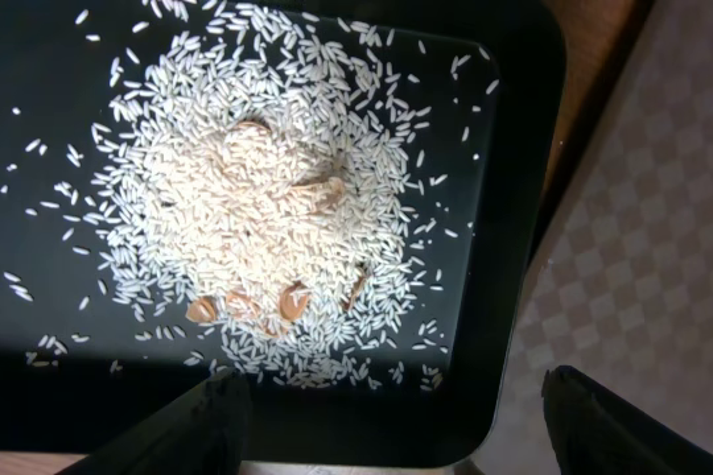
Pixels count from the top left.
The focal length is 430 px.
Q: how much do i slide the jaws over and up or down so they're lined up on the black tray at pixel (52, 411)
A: left 14.3cm / down 7.1cm
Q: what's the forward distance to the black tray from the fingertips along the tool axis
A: 5.7cm
